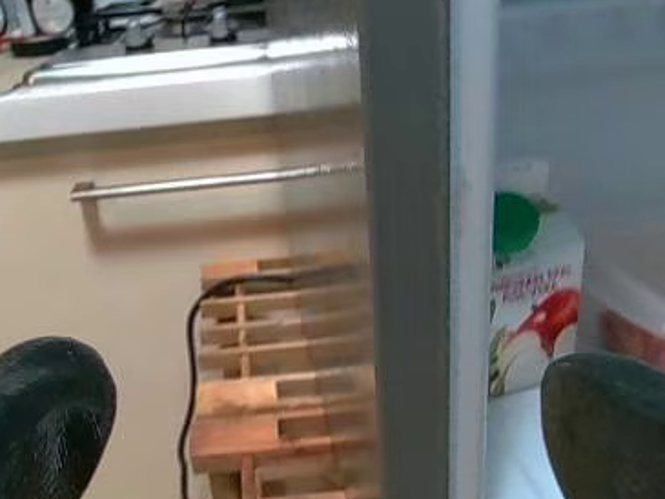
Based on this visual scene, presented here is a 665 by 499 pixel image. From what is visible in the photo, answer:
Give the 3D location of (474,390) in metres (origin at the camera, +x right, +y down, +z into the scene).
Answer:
(0.044, 0.044, 0.231)

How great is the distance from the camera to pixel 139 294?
661 millimetres

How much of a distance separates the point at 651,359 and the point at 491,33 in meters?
0.211

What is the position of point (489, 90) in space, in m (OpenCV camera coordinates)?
(0.039, -0.039, 0.194)

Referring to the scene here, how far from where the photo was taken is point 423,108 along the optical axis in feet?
0.625

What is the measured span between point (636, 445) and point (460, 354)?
0.145 m

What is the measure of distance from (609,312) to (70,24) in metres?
0.839

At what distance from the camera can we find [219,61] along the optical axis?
2.039 ft

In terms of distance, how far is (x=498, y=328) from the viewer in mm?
343

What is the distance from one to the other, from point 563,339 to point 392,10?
8.93 inches

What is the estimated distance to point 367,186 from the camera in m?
0.198

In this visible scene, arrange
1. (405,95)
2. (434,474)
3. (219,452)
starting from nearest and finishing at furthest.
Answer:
(405,95), (434,474), (219,452)

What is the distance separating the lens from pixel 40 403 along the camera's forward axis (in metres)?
0.075

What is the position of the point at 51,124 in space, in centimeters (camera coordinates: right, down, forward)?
(-22.6, -10.1, 59.2)

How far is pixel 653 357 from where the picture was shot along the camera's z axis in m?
0.339

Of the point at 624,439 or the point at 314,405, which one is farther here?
the point at 314,405

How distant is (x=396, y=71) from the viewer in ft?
0.610

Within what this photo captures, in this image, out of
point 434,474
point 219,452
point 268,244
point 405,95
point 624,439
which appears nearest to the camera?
point 624,439

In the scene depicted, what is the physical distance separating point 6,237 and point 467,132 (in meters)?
0.536

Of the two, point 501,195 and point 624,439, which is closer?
point 624,439

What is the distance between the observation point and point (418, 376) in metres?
0.223

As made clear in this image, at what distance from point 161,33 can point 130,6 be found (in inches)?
10.05

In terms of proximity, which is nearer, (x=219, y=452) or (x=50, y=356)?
(x=50, y=356)
